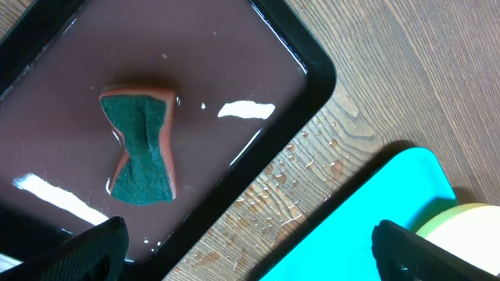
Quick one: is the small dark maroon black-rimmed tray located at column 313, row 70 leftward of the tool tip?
No
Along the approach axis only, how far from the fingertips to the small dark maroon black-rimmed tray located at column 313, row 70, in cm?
16.7 cm
